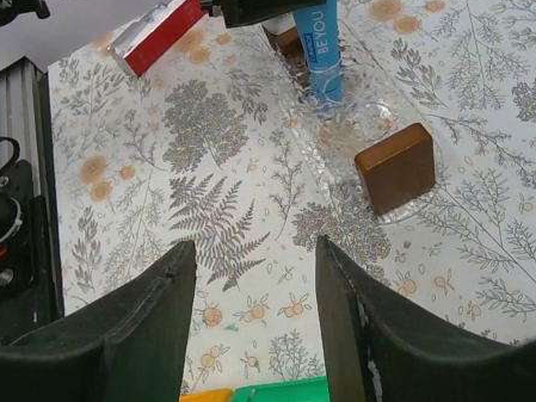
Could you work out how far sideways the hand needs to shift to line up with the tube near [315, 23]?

48mm right

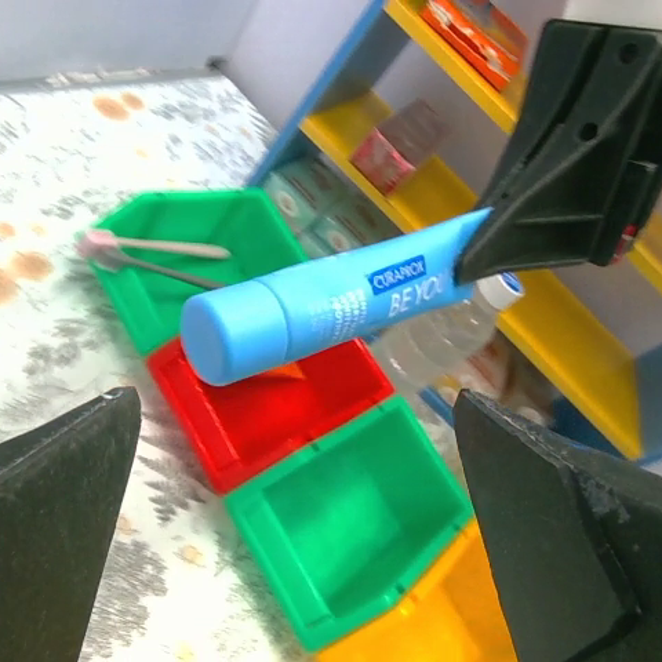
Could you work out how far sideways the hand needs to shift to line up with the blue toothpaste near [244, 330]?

15mm left

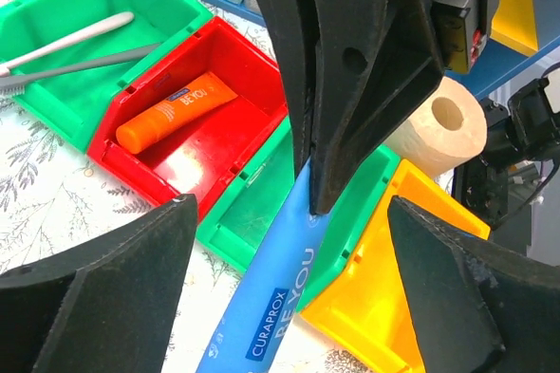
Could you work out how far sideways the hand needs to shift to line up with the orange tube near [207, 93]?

97mm left

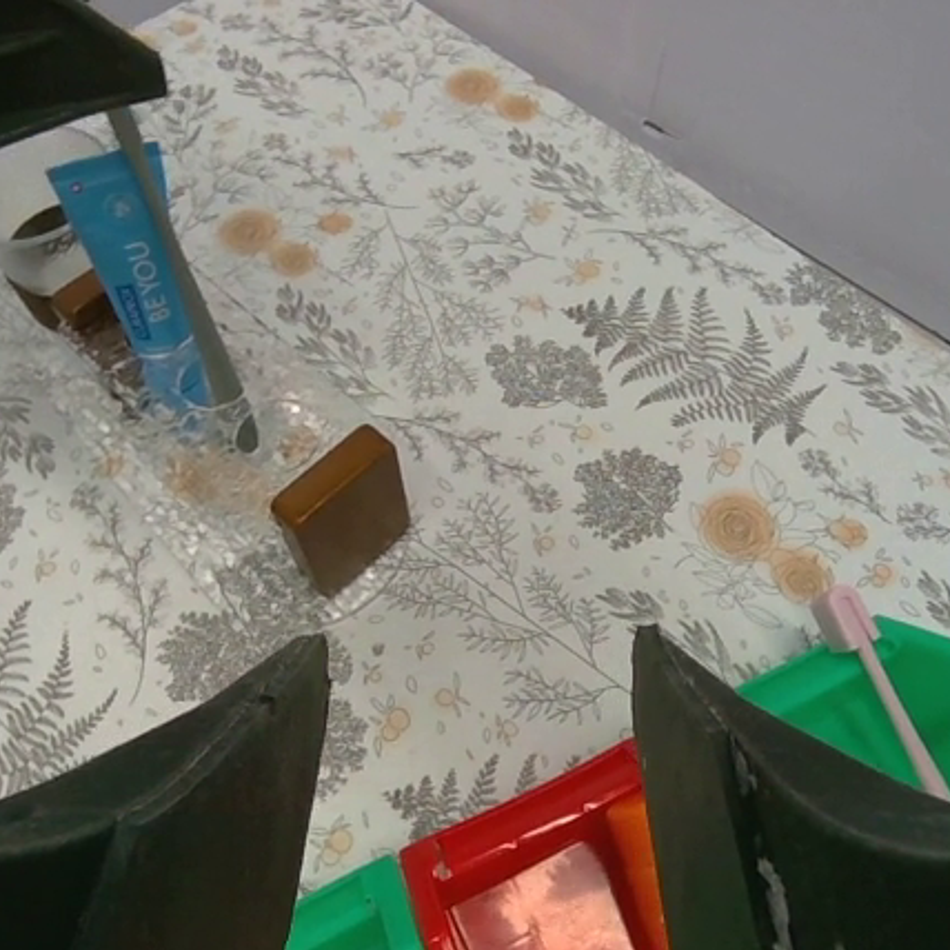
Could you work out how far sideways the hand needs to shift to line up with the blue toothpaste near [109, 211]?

159mm left

